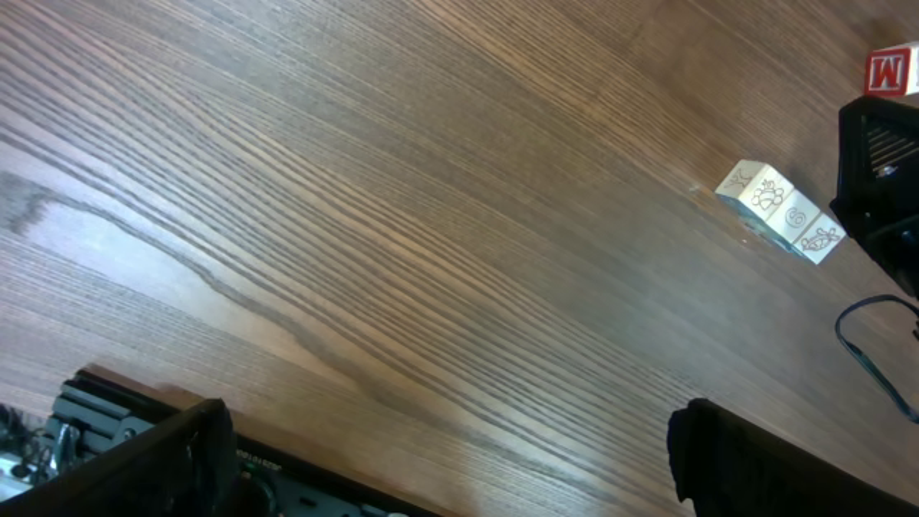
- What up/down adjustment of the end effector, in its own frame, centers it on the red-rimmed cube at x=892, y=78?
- up: 45 millimetres
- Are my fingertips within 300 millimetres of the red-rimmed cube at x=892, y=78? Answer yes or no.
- no
